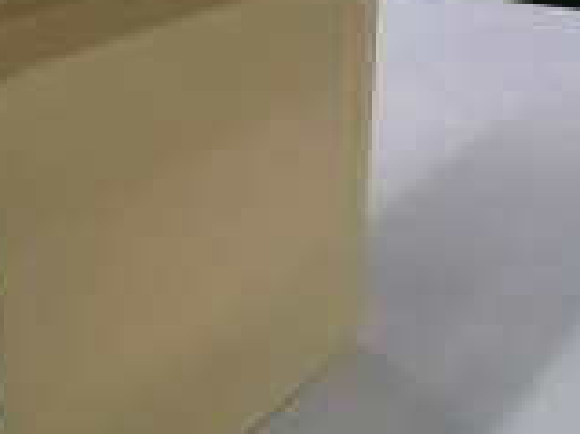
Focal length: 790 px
Query: closer to camera: the surface at (483, 125) or the surface at (198, 421)?
Result: The surface at (198, 421).
Query: Measure the surface at (52, 399) to the surface at (162, 155), straight line. Measure in meters.
Result: 0.058 m.
Query: From where this photo was taken, how far away is the surface at (52, 399), in meters?
Result: 0.171 m.
Query: Is the gap between the camera and the surface at (162, 155) smaller than 0.12 m? Answer yes or no.
Result: No.
